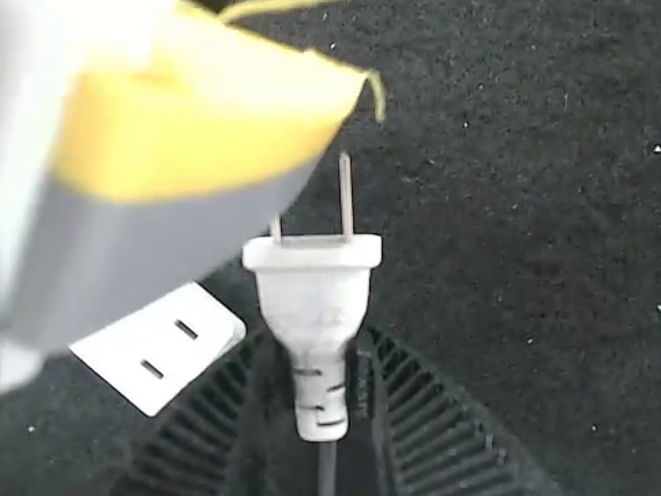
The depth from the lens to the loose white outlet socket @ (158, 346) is 16 centimetres.
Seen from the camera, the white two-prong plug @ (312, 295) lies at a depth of 12 centimetres.
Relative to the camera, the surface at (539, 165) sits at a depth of 17 centimetres.
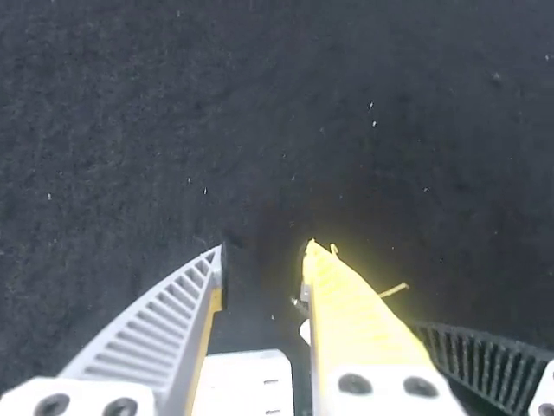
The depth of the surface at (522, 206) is 22 centimetres.
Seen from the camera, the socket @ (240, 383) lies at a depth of 16 centimetres.
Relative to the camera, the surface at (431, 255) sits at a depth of 20 centimetres.
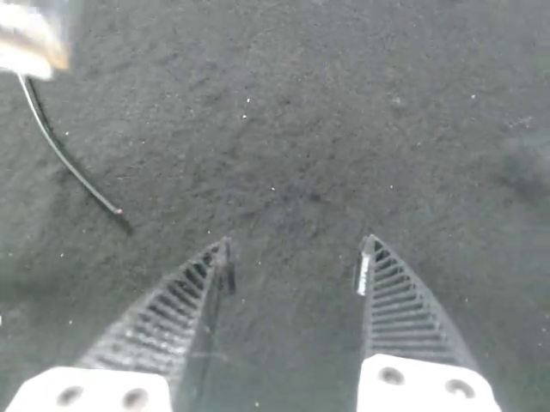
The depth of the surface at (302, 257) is 18 centimetres.
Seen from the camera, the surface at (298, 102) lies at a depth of 21 centimetres.
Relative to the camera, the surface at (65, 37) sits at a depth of 24 centimetres.
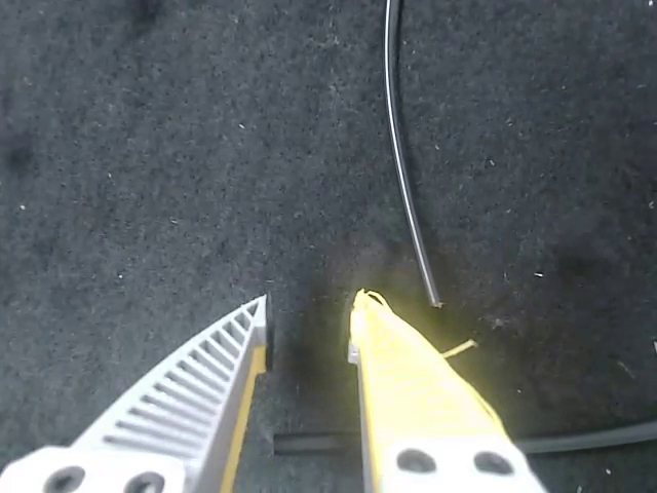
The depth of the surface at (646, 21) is 13 centimetres.
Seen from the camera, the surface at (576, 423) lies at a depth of 13 centimetres.
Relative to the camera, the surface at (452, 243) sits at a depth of 13 centimetres.
